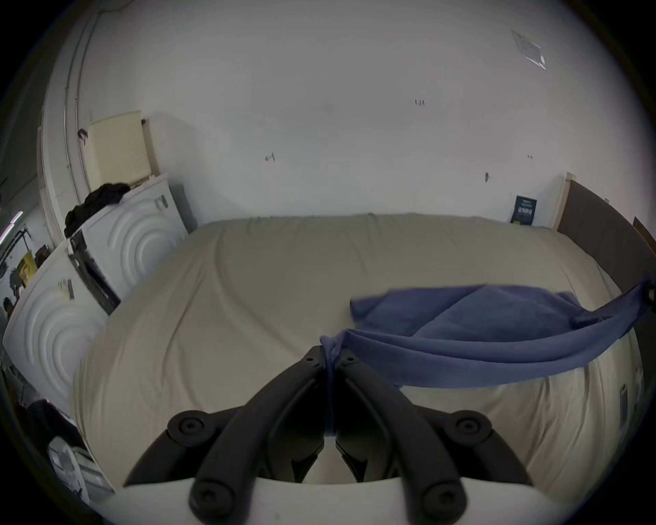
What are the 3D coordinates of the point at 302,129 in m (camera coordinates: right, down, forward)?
(-0.108, -0.558, 0.684)

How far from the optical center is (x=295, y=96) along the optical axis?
1.956ft

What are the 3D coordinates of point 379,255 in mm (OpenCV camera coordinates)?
(143, -22, 531)

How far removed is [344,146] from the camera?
0.703 metres

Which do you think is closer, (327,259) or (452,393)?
(452,393)

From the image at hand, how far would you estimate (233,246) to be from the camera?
66.9 cm

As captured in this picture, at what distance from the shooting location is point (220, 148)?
76.6 cm

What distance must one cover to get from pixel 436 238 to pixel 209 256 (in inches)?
31.55

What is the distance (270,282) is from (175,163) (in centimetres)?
106.9

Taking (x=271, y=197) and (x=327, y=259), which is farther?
(x=271, y=197)

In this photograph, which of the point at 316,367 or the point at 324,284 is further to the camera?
the point at 324,284

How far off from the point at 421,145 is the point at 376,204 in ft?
1.098

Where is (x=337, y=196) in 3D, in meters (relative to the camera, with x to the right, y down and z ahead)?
(0.039, -0.302, 0.839)

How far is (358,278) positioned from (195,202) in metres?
1.103

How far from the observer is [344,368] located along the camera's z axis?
0.083 metres

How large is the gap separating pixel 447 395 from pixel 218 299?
53.0 cm

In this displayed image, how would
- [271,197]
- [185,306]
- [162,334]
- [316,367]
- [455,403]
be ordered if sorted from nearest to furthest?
1. [316,367]
2. [455,403]
3. [162,334]
4. [185,306]
5. [271,197]

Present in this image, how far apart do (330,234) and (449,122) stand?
2.241 ft

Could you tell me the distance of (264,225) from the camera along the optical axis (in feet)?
2.657

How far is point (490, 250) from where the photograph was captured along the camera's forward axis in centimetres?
49.3

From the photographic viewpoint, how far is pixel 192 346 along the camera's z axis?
328mm

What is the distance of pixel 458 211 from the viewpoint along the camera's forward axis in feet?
2.496

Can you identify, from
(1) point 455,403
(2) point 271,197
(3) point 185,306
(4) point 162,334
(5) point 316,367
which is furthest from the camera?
(2) point 271,197
